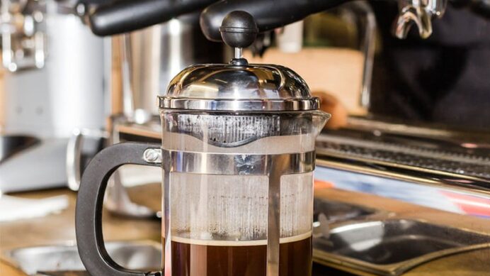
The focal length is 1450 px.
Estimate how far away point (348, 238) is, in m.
1.197
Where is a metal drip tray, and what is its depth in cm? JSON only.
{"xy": [460, 159], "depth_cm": 129.4}
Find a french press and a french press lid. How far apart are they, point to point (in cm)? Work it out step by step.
French press: at (223, 211), depth ~ 98.0 cm
French press lid: at (238, 79), depth ~ 96.2 cm
Gap in the image plane ~ 8.8 cm
Depth gap = 98.0 - 96.2 = 1.8 cm
Total distance = sqrt(gap in the image plane**2 + depth gap**2) = sqrt(8.8**2 + 1.8**2) = 9.0 cm
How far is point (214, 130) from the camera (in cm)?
97.3
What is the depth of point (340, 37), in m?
1.577
